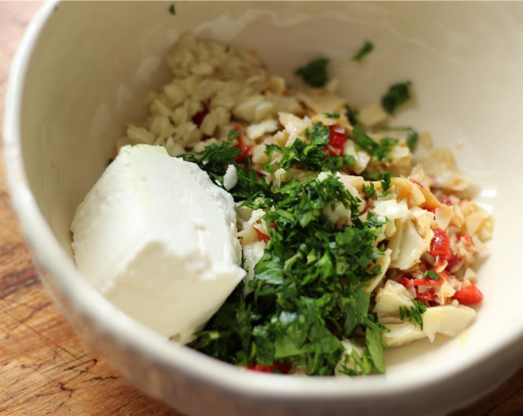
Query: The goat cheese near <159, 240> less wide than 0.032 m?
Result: No
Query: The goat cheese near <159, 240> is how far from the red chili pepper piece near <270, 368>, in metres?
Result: 0.061
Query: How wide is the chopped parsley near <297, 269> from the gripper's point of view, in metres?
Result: 0.053
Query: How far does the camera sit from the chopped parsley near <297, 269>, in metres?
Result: 0.294
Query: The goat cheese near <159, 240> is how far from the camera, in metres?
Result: 0.270
